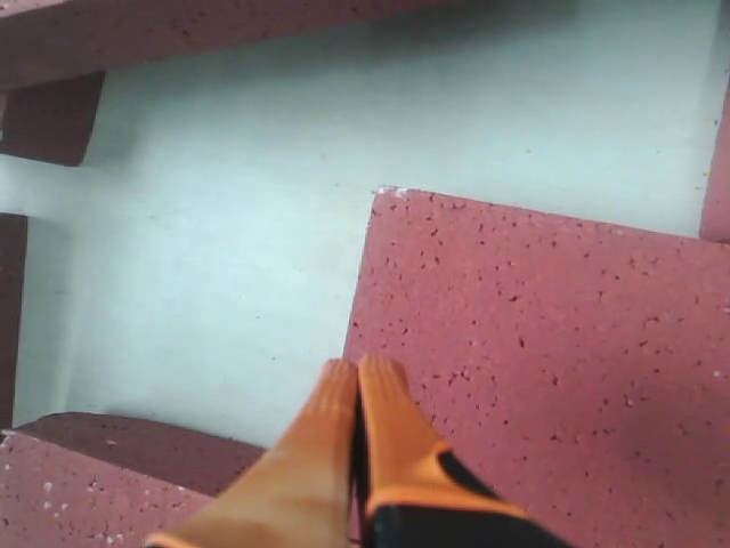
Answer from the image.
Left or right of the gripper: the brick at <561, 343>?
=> Right.
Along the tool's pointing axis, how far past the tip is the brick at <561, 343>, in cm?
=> Around 5.2 centimetres to go.
